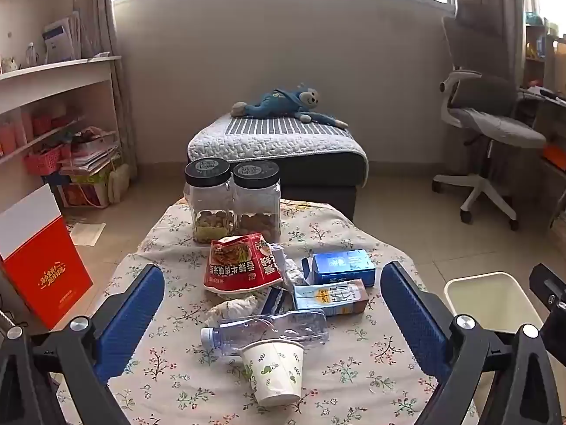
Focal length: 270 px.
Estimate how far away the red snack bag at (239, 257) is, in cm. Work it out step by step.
True size ≈ 8.7 cm
Opposite edges: (236, 236), (244, 292)
Size in the image = √((244 - 236)² + (292 - 236)²) = 57 px
Distance = focal length · true size / size in the image = 270 · 8.7 / 57 = 41.2 cm
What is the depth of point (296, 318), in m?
0.35
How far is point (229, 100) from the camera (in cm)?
132.3
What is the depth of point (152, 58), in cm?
119.9
